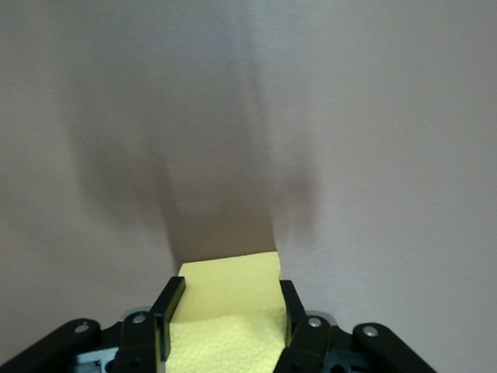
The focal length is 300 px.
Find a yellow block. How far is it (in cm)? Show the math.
Position in the image: (229, 318)
Edges: (174, 312), (286, 312)
Size in pixels = 286 - 174 = 112 px
Real size ≈ 4.8 cm
Distance from the camera = focal length * real size / size in pixels = 300 * 4.8 / 112 = 12.9 cm
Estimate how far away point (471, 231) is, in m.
0.180
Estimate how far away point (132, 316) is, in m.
0.117
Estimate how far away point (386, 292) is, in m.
0.188
